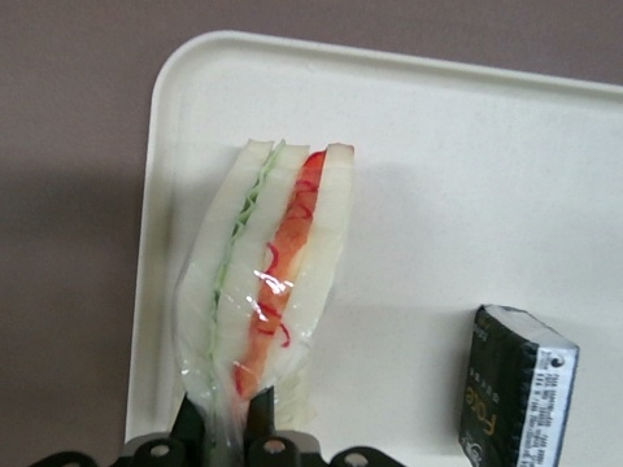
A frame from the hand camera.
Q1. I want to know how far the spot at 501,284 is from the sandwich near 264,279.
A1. ~15.1 centimeters

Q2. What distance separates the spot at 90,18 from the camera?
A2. ~22.8 centimeters

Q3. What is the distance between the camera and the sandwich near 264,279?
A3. ~14.5 centimeters

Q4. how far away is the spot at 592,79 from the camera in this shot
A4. ~24.0 centimeters

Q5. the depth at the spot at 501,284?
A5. ~25.1 centimeters

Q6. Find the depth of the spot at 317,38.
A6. ~23.4 centimeters

